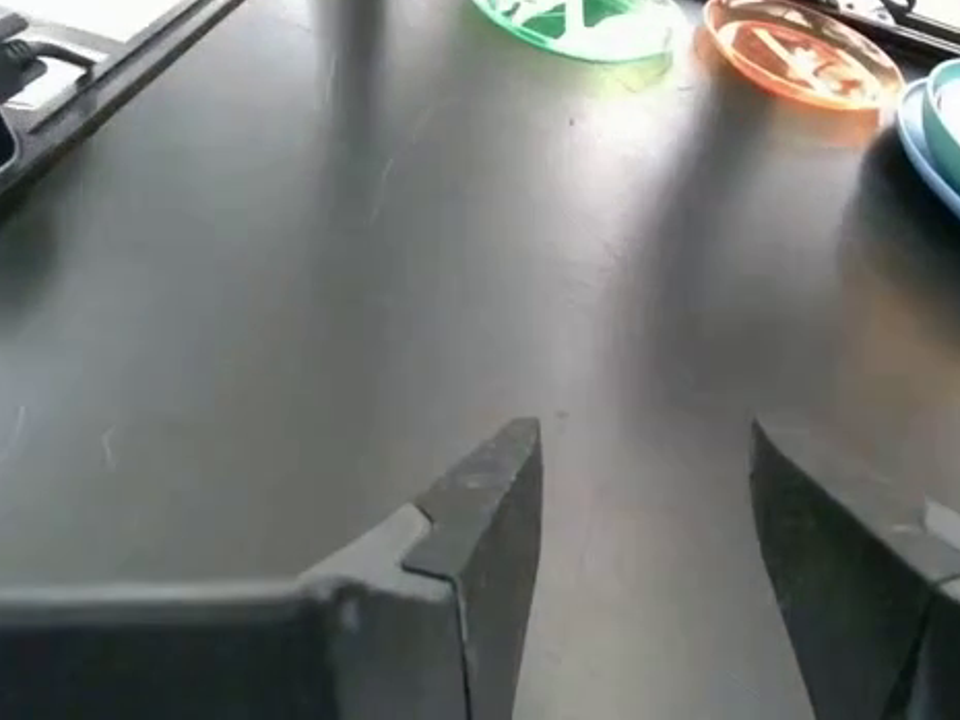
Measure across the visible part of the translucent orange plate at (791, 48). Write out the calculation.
Actual size ≈ 16.2 cm
Edges: (705, 22), (901, 87)
Size in pixels = √((901 - 705)² + (87 - 22)²) = 206 px
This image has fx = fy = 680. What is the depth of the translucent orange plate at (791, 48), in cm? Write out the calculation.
Depth = focal length × actual size / size in pixels = 680 × 16.2 / 206 = 53.5 cm
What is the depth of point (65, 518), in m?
0.189
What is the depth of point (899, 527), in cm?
7.0
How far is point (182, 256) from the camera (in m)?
0.258
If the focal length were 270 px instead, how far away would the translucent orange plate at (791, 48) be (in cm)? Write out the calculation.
Depth = focal length × actual size / size in pixels = 270 × 16.2 / 206 = 21.2 cm
